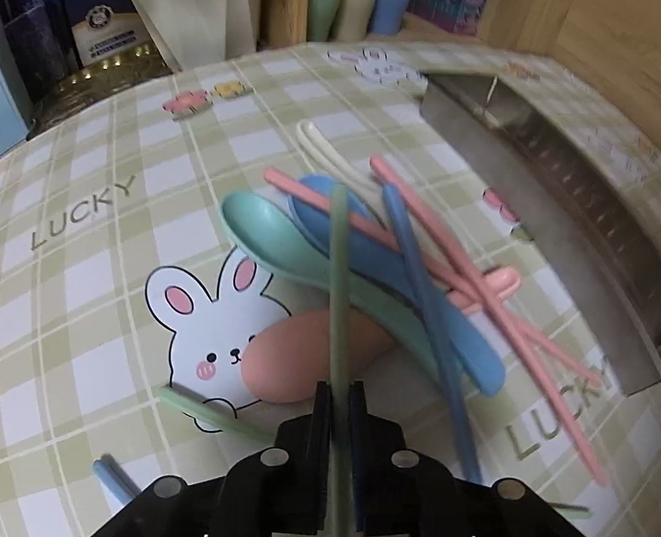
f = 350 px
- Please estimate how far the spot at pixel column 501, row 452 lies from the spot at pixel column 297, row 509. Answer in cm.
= 12.0
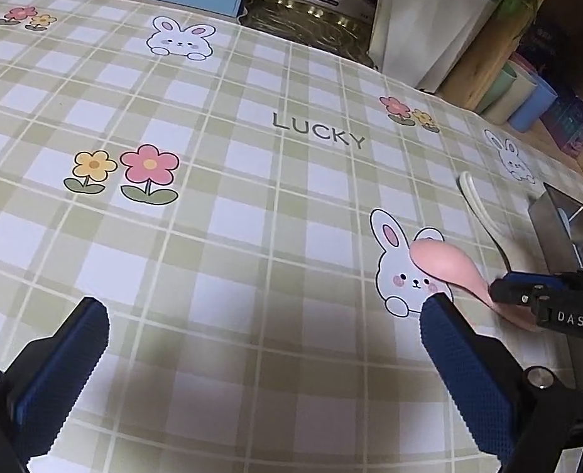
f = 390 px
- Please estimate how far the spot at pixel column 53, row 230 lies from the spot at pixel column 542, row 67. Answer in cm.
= 96.8
